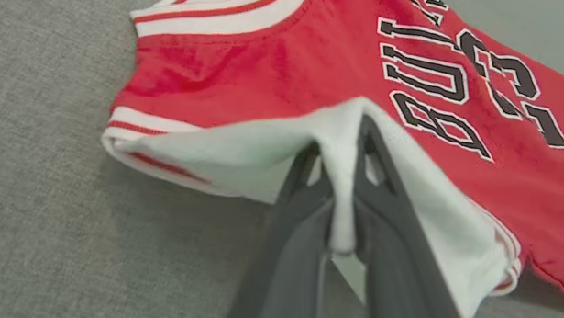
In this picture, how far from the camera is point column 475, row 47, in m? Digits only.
0.303

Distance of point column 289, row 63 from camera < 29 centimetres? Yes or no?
Yes.

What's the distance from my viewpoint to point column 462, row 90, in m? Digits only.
0.271

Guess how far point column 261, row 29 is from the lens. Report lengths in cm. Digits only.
21.5

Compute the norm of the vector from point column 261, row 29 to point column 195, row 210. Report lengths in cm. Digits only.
9.3

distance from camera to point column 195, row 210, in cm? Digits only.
17.7

